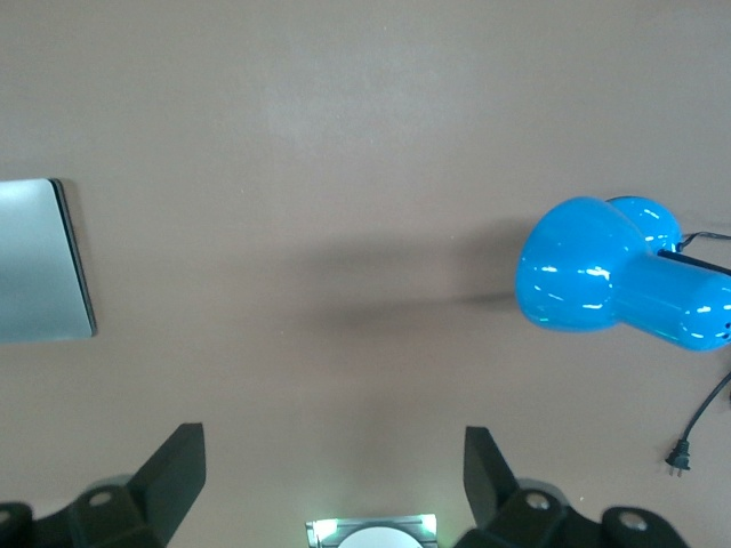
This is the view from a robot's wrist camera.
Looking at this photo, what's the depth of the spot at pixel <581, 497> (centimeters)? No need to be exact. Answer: Its depth is about 65 centimeters.
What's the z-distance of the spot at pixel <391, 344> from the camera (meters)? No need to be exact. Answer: I'd estimate 0.59 meters.
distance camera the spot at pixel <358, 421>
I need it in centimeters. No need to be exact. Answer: About 63 centimeters from the camera.
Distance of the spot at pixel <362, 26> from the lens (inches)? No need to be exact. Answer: The depth is 20 inches.
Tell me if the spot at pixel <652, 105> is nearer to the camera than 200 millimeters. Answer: No
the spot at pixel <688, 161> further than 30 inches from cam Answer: No
